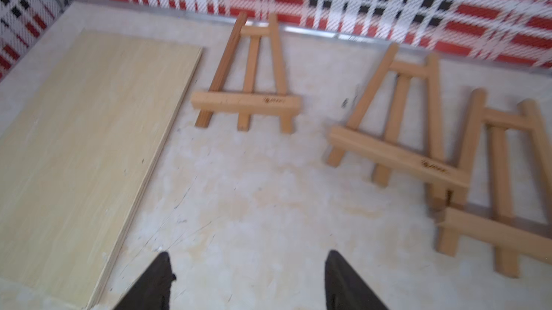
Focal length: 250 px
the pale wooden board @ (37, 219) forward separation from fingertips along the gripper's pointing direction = 8.7 inches
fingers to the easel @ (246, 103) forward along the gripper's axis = 13.3 inches
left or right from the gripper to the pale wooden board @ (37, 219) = left
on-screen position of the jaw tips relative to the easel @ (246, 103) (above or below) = below
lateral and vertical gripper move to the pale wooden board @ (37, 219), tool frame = left: 12.7 inches, down: 8.1 inches
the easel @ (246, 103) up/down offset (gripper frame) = down: 2.7 inches
